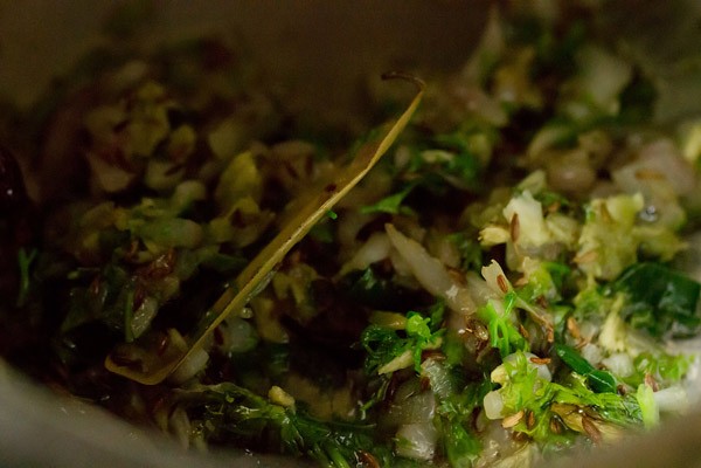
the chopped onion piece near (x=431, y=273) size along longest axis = 21 millimeters.
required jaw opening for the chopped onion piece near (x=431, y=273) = 5 millimeters.
